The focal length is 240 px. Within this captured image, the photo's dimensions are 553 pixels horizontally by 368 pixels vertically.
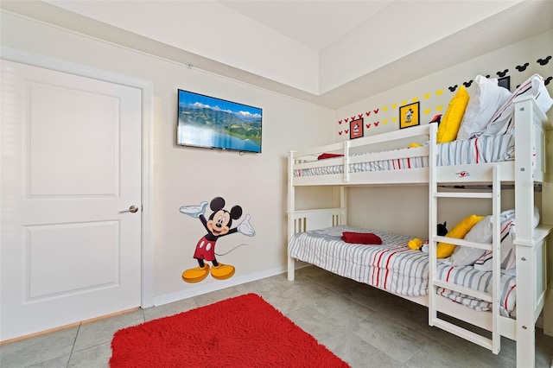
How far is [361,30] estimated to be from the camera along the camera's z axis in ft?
8.42

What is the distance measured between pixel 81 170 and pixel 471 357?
3.12 metres

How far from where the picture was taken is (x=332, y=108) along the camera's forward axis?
3.68 metres

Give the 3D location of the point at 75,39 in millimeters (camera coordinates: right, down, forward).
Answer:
(-1624, -1170, 1942)

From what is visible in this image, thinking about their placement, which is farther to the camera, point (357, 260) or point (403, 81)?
point (403, 81)

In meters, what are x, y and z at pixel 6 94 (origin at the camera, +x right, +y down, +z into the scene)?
(-1.94, -0.64, 1.73)

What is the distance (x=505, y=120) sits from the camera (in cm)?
151

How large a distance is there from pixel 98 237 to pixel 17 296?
23.8 inches

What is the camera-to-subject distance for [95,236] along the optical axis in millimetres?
2041

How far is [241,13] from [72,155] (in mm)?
2052

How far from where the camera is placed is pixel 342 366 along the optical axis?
1445 millimetres

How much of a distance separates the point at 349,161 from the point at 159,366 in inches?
81.4

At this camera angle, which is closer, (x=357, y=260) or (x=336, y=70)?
(x=357, y=260)

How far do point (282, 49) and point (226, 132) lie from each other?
3.90 feet

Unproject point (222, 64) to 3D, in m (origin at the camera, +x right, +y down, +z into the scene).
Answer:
(-0.53, -1.18, 2.38)

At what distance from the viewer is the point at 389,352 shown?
5.24 feet

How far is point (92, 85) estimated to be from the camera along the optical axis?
2.01m

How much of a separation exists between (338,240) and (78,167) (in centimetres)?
239

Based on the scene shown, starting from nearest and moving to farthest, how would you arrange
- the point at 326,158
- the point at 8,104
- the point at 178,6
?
the point at 8,104 < the point at 178,6 < the point at 326,158

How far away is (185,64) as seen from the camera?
2.41 metres

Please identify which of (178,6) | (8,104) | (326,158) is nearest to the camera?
(8,104)

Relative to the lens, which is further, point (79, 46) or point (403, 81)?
point (403, 81)

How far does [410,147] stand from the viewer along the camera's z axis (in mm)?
1949
